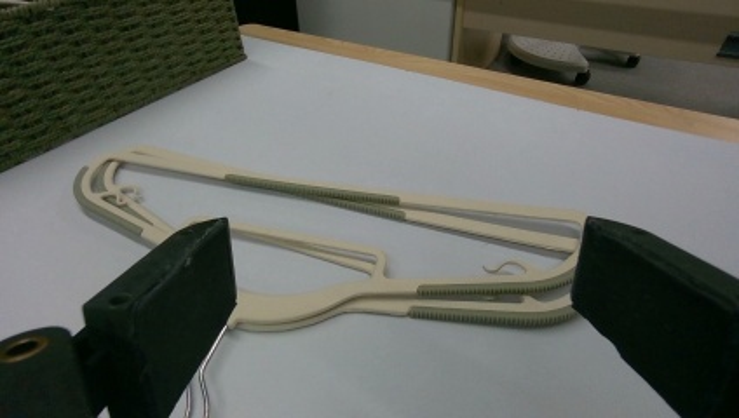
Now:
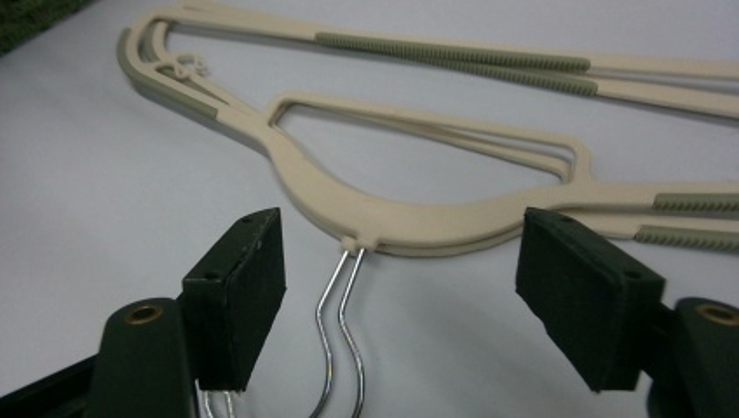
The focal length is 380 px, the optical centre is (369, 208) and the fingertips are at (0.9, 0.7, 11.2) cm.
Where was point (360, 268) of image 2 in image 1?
[221, 340]
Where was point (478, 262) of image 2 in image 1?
[304, 333]
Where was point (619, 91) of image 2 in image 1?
[418, 218]
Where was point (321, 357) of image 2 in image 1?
[182, 402]
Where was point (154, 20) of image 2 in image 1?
[108, 160]
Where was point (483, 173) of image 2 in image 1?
[319, 273]
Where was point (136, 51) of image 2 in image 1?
[89, 183]
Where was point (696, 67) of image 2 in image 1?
[466, 203]
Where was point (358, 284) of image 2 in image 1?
[219, 351]
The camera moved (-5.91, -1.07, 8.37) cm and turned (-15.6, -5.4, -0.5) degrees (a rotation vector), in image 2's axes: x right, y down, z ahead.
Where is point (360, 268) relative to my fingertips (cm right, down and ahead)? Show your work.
Same point in image 1: (221, 340)
Lens distortion: small
With the camera's turn undone = (221, 340) rotated by (15.6, 5.4, 0.5) degrees = (267, 228)
Parallax in x = 267 - 360 = -93 px
Pixels from centre = 267 - 369 = -102 px
Depth = (focal length × move right - pixels from centre × move ahead) / parallax = (380 × (-5.91) - (-102) × 8.37) / (-93) = (-2245.8 - (-853.74)) / (-93) = -1392.06 / (-93) = 15.0 cm
Right of the camera = (x - centre x) × depth / focal length = (360 - 369) × 15.0 / 380 = -0.4 cm
Down from the camera = (y - centre y) × depth / focal length = (268 - 208) × 15.0 / 380 = 2.4 cm
From the fingertips = (right, down, depth) - fingertips = (-0.4, 2.4, 15.0) - (0.9, 0.7, 11.2) = (-1.3, 1.7, 3.8) cm
Between the fingers? no
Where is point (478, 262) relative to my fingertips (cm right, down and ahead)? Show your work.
Same point in image 1: (304, 333)
Lens distortion: small
With the camera's turn undone = (304, 333) rotated by (15.6, 5.4, 0.5) degrees = (342, 224)
Parallax in x = 342 - 478 = -136 px
Pixels from centre = 342 - 369 = -27 px
Depth = (focal length × move right - pixels from centre × move ahead) / parallax = (380 × (-5.91) - (-27) × 8.37) / (-136) = (-2245.8 - (-225.99)) / (-136) = -2019.81 / (-136) = 14.9 cm
Right of the camera = (x - centre x) × depth / focal length = (478 - 369) × 14.9 / 380 = 4.3 cm
Down from the camera = (y - centre y) × depth / focal length = (262 - 208) × 14.9 / 380 = 2.1 cm
From the fingertips = (right, down, depth) - fingertips = (4.3, 2.1, 14.9) - (0.9, 0.7, 11.2) = (3.4, 1.4, 3.7) cm
Between the fingers? no
